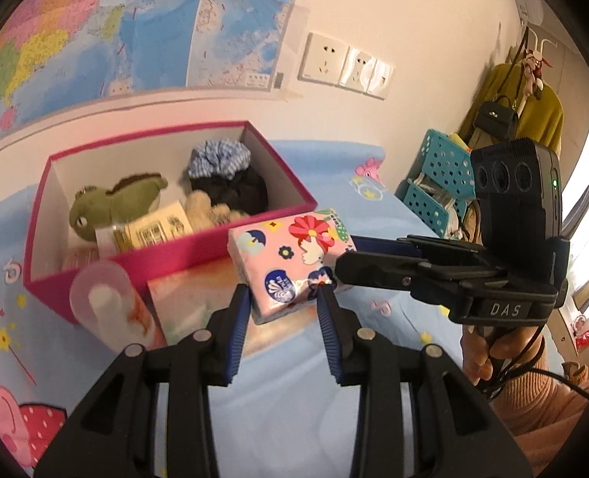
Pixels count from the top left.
depth at the spot at pixel (375, 128)	0.512 m
relative depth the green plush toy located at (111, 203) wrt the larger pastel tissue pack located at (202, 298)	0.026 m
front-most of the pink box located at (255, 241), the small carton located at (157, 230)	The pink box
the larger pastel tissue pack located at (202, 298) → the green plush toy located at (111, 203) length	0.155 m
the small carton located at (157, 230)–the black cloth located at (236, 188) distance	0.118 m
camera distance the black cloth located at (236, 188) minus the spot at pixel (462, 317)	0.194 m
far object the capped bottle located at (107, 302) vs the blue checked scrunchie located at (221, 158)	The blue checked scrunchie
